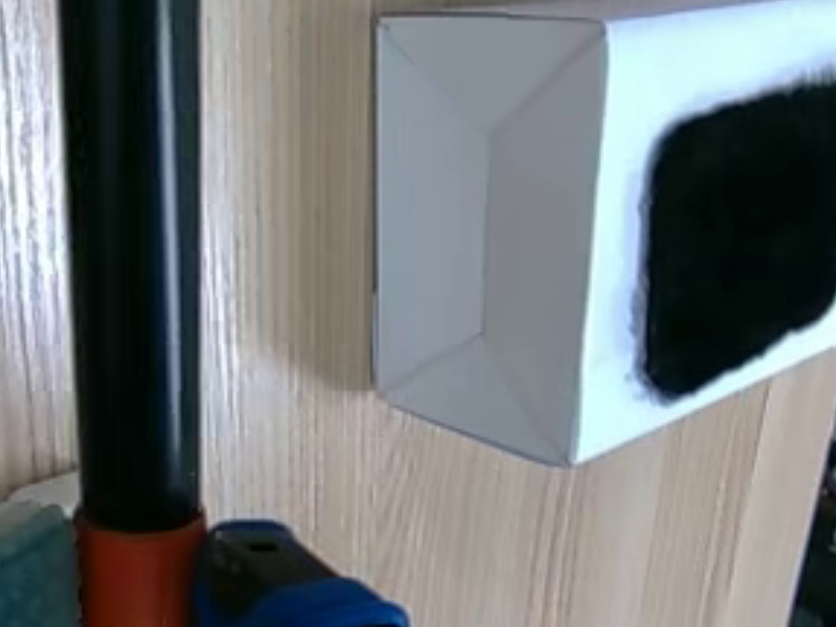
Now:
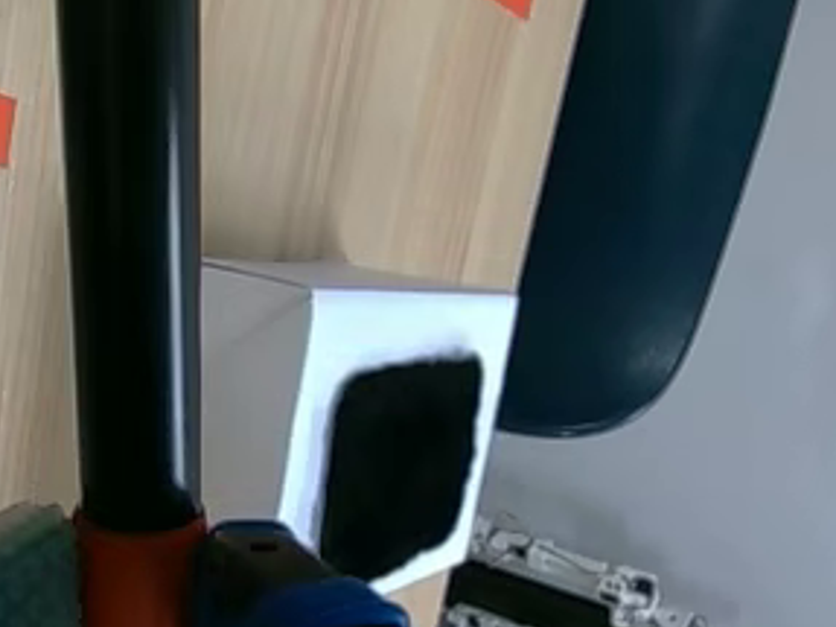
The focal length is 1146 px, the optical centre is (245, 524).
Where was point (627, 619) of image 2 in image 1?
out of view
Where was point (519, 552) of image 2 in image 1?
out of view
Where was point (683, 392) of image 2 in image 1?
out of view
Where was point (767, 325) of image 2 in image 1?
out of view
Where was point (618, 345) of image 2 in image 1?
out of view
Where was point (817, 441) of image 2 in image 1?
out of view
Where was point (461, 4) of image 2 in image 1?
out of view
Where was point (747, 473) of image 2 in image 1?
out of view
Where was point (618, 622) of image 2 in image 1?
out of view
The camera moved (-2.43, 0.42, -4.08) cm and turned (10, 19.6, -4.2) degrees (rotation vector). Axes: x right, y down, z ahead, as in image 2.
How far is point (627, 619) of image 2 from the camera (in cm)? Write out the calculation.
Match in image 1: out of view, so can't triangulate
Depth by eye: about 176.3 cm
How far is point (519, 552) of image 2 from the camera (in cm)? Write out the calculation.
Match in image 1: out of view, so can't triangulate
Depth by eye: about 195.5 cm
